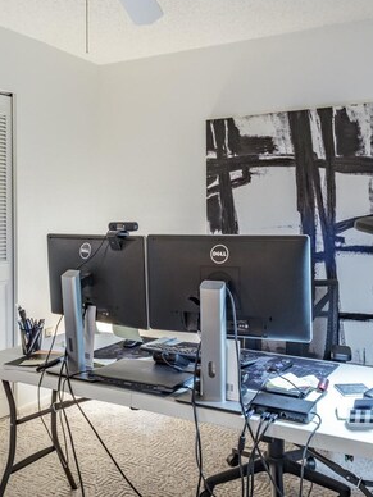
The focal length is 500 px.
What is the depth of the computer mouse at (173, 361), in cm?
192.8
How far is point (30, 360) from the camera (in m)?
2.049
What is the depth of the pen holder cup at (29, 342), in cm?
210.7
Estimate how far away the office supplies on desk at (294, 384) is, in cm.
169.1
